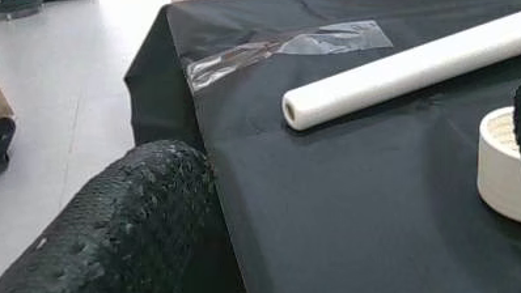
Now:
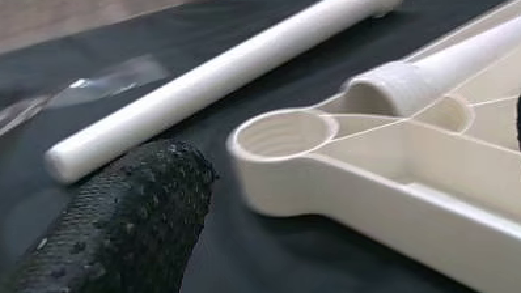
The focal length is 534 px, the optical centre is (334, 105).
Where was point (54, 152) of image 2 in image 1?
[289, 96]
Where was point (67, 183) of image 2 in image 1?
[298, 129]
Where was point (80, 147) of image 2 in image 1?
[314, 97]
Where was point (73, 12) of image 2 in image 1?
out of view
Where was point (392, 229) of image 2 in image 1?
out of view
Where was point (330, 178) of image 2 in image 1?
out of view
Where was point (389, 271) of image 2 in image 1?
out of view
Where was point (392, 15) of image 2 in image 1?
out of view
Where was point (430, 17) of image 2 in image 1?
out of view
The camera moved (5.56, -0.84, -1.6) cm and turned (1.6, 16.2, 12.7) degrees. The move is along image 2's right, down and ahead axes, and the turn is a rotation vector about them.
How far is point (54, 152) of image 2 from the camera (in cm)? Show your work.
In image 1: (289, 96)
Lens distortion: small
With the camera's turn undone = (289, 96) rotated by (-1.6, -16.2, -12.7) degrees = (131, 139)
Disparity in x = 131 - 54 = 77 px
Pixels from centre = 131 - 334 = -203 px
Depth = (focal length × move right - pixels from centre × move ahead) / disparity = (534 × 5.56 - (-203) × (-1.6)) / 77 = (2969.04 - 324.8) / 77 = 2644.24 / 77 = 34.3 cm
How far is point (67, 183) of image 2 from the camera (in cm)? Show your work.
In image 1: (298, 129)
Lens distortion: small
With the camera's turn undone = (298, 129) rotated by (-1.6, -16.2, -12.7) degrees = (149, 171)
Disparity in x = 149 - 67 = 82 px
Pixels from centre = 149 - 334 = -185 px
Depth = (focal length × move right - pixels from centre × move ahead) / disparity = (534 × 5.56 - (-185) × (-1.6)) / 82 = (2969.04 - 296) / 82 = 2673.04 / 82 = 32.6 cm
